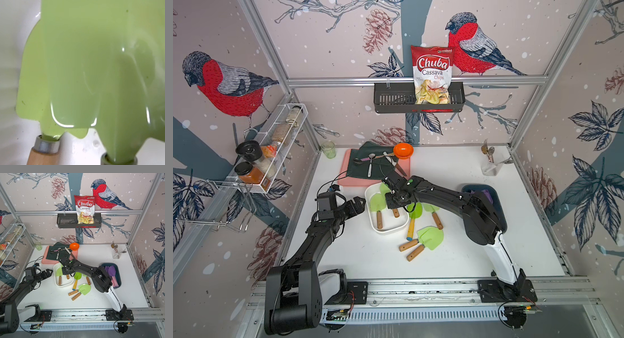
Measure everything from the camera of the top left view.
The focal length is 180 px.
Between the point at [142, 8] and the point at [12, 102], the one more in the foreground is the point at [142, 8].
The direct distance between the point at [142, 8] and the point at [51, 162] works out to 13 cm.
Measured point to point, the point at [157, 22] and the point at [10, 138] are 15 cm apart.
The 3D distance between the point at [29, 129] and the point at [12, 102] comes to 3 cm.
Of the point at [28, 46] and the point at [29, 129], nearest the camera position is the point at [28, 46].
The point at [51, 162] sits 14 cm from the camera.
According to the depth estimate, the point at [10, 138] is 17 cm from the camera.
